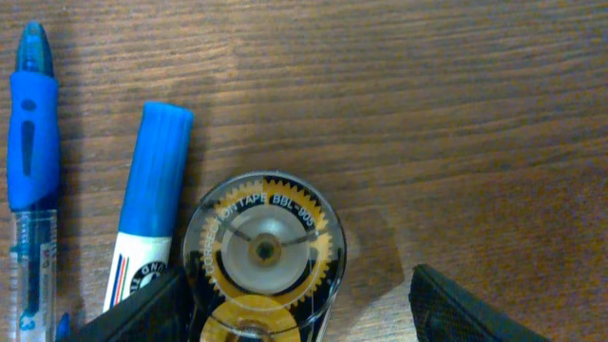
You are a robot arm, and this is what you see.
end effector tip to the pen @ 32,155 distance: 8.7 centimetres
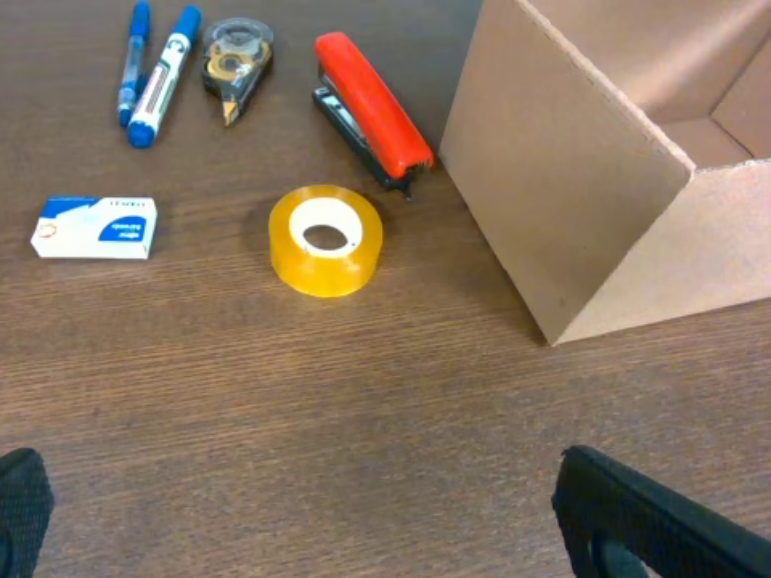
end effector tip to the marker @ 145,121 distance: 24.9 centimetres
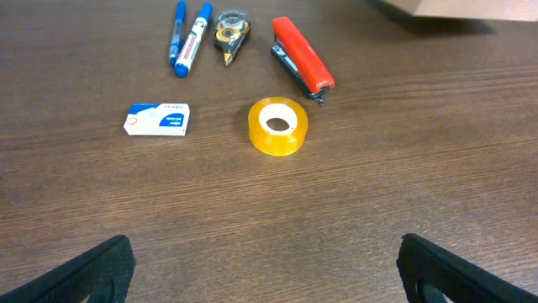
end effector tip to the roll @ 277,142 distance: 14.6 centimetres
